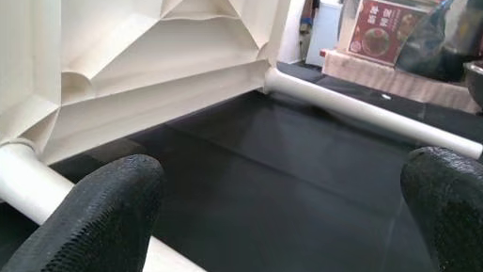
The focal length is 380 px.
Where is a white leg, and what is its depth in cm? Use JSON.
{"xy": [282, 83], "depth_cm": 64.9}
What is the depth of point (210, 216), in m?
0.322
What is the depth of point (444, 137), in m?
0.547
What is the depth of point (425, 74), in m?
1.122
